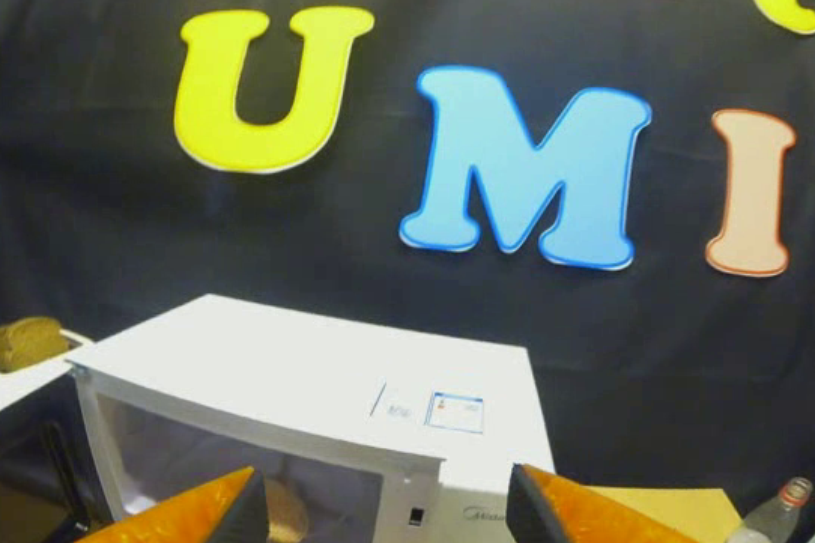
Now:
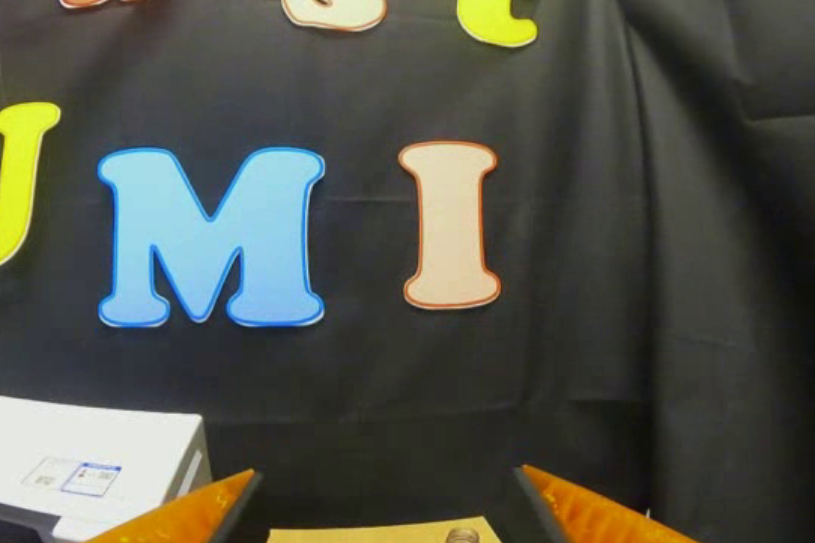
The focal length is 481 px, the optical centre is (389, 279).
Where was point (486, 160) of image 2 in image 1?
[787, 136]
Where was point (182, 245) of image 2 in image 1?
[503, 171]
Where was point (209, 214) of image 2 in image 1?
[535, 143]
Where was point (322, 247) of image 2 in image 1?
[637, 194]
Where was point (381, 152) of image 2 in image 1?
[695, 111]
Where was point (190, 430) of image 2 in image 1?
[525, 364]
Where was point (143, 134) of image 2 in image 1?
[464, 55]
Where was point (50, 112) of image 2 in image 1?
[362, 18]
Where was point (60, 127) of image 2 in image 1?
[373, 34]
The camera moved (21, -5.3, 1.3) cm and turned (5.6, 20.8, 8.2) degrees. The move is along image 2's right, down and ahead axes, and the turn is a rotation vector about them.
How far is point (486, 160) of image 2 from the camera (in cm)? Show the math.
Same point in image 1: (787, 136)
Lens distortion: too large to triangulate
Estimated depth ≈ 77.6 cm
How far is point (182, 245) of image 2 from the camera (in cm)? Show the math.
Same point in image 1: (503, 171)
Lens distortion: too large to triangulate
Estimated depth ≈ 67.5 cm
